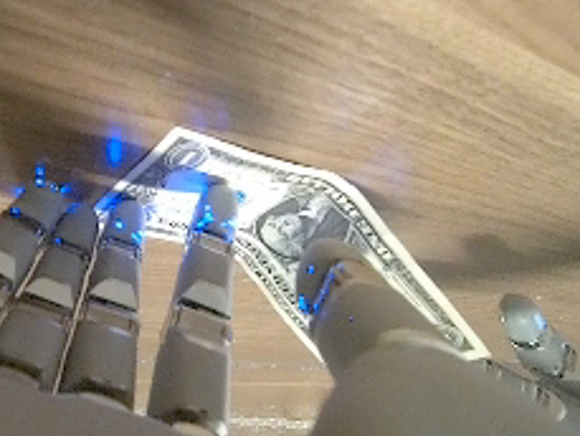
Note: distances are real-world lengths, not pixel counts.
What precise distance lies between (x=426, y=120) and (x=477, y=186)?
54 millimetres

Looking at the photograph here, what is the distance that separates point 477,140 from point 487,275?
156 millimetres

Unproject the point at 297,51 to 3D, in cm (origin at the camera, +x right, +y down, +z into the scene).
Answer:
(0.0, -3.5, 13.7)

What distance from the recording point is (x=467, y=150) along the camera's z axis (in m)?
0.193

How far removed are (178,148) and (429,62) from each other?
6.5cm

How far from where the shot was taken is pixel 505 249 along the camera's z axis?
290 mm

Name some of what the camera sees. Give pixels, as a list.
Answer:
- bill (284, 229)

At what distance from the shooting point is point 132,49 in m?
0.125

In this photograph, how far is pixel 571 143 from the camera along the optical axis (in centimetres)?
20.1

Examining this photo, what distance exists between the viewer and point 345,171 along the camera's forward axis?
0.181 m

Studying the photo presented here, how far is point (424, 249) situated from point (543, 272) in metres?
0.102

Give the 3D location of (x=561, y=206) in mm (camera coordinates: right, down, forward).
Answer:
(99, -3, 251)

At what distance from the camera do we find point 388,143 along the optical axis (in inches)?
7.11

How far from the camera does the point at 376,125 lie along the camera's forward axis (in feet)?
0.564

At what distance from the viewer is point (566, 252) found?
30.9 cm
